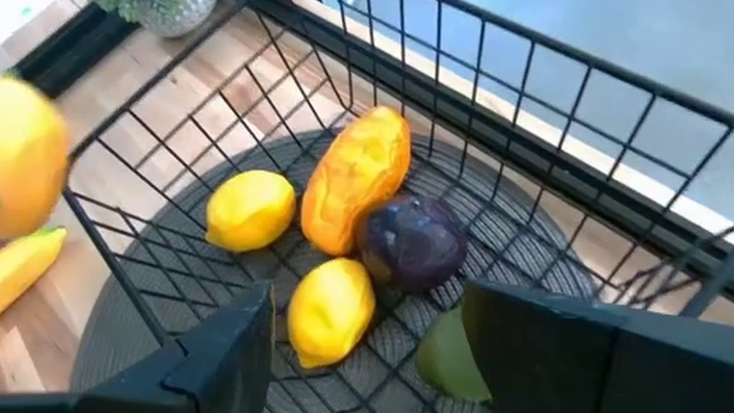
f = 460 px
<question>To make the green avocado's bounding box enclose the yellow lemon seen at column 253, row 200 as well, do you extend it on the left or right side?</question>
<answer>left</answer>
<question>If the purple fruit seen at column 411, row 239 and the yellow lemon swapped places, which way would the purple fruit seen at column 411, row 239 have to move across the image, left or right?</question>
<answer>left</answer>
<question>Taking the gripper as zero, is the green avocado's sideways error toward the camera's left or right?</question>
<answer>right</answer>
